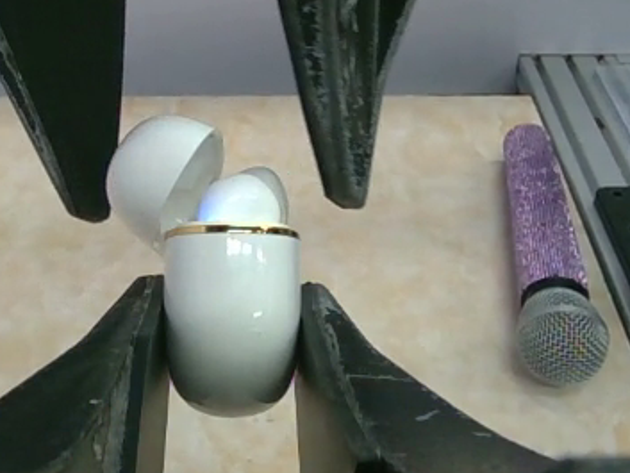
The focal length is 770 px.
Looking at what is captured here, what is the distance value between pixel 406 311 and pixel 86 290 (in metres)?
0.22

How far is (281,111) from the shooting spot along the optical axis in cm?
70.7

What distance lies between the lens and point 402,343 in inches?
19.79

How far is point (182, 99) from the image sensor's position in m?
0.72

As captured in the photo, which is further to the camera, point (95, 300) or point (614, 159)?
point (614, 159)

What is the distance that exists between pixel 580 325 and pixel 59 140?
0.36 m

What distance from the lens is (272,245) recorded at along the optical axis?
120mm

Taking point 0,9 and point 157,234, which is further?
point 0,9

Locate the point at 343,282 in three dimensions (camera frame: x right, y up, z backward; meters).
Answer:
(0.018, -0.032, -0.542)

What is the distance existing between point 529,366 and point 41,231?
360 millimetres

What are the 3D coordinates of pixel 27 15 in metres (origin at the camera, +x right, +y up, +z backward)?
(-0.063, 0.048, -0.160)

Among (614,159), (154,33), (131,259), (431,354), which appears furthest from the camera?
(154,33)

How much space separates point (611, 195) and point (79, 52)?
1.662 feet

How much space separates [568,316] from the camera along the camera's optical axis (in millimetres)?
457

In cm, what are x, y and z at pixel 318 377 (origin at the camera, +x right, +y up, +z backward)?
(0.0, -1.8, -10.0)

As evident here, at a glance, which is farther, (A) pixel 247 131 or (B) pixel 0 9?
(A) pixel 247 131

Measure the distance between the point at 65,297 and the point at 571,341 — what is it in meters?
0.33

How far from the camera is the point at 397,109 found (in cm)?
70.7

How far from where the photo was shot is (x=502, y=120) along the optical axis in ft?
2.29

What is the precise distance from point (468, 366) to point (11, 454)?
0.44 meters

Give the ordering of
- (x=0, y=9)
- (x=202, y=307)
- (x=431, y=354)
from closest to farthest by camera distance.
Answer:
1. (x=202, y=307)
2. (x=0, y=9)
3. (x=431, y=354)

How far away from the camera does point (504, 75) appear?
792 millimetres

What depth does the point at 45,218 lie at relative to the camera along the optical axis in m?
0.59
